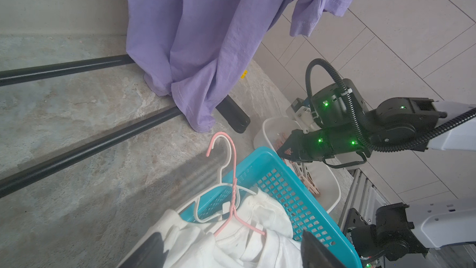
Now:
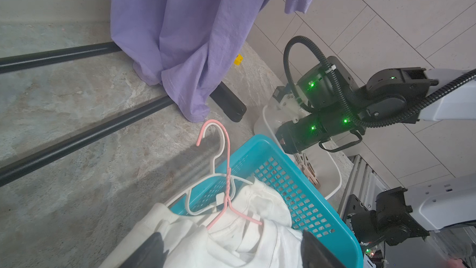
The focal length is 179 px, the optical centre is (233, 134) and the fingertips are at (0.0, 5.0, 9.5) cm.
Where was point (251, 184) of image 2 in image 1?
[255, 194]
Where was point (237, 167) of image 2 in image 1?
[241, 177]
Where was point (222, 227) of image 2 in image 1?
[227, 235]
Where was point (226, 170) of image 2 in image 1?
[232, 180]
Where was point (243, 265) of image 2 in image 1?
out of view
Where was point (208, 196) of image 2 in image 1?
[213, 205]
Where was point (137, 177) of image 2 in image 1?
[145, 183]
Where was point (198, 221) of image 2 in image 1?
[205, 228]
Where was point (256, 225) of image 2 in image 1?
[259, 235]
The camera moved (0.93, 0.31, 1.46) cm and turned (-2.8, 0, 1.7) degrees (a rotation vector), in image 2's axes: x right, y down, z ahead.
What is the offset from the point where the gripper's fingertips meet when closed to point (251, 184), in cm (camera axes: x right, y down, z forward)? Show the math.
Same point in image 1: (255, 194)
Lens distortion: small
With the camera's turn undone = (255, 194) rotated by (2.8, 0, -1.7) degrees = (256, 184)
Disparity in x = 256 - 251 = 5 px, too small to triangulate
Depth ≈ 29.2 cm
Right of the camera ≈ 3.0 cm
Down from the camera ≈ 7.5 cm
From the fingertips = (right, down, depth) - fingertips = (3.0, 7.5, 29.2) - (0.0, 5.0, 9.5) = (3.0, 2.5, 19.7) cm
Is that point where the fingertips would close? no
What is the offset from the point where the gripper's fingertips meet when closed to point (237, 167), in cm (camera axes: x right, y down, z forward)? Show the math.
Same point in image 1: (241, 177)
Lens distortion: small
With the camera's turn undone = (241, 177) rotated by (2.8, 0, -1.7) degrees = (242, 168)
Disparity in x = 242 - 237 = 5 px, too small to triangulate
Depth ≈ 31.1 cm
Right of the camera ≈ 0.7 cm
Down from the camera ≈ 5.2 cm
From the fingertips = (right, down, depth) - fingertips = (0.7, 5.2, 31.1) - (0.0, 5.0, 9.5) = (0.7, 0.2, 21.6) cm
Is that point where the fingertips would close? no
